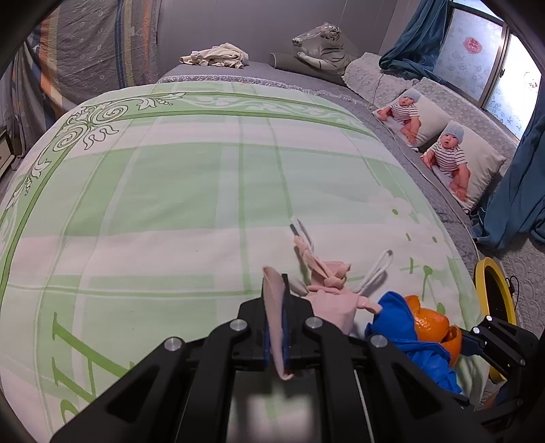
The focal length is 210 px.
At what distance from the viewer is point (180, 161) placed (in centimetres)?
19.8

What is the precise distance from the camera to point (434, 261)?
0.598 feet

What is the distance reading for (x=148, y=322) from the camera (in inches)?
4.09

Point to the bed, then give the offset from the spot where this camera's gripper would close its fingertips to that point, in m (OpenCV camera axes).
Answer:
[170, 204], offset (-0.088, -0.058, 0.033)

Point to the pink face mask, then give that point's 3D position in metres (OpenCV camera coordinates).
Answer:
(332, 300), at (0.034, 0.039, 0.113)

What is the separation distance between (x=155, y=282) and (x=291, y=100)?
0.412 metres

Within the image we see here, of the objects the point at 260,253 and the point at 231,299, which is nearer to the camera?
the point at 231,299

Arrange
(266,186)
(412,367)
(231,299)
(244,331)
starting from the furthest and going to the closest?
(266,186) > (231,299) > (244,331) > (412,367)

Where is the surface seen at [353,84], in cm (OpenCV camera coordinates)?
(74.6, -136.0, 148.0)

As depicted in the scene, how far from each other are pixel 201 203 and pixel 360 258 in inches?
5.73

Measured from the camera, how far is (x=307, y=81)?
1.256 m

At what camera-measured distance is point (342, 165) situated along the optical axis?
0.252 meters

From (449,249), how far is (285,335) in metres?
0.260

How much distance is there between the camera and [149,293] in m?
0.116

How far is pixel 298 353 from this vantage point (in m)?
0.065

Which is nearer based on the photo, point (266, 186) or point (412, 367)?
point (412, 367)

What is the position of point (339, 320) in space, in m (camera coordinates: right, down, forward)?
(0.036, 0.048, 0.102)

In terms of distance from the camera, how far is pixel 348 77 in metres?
1.511

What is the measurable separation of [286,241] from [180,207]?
9.4cm
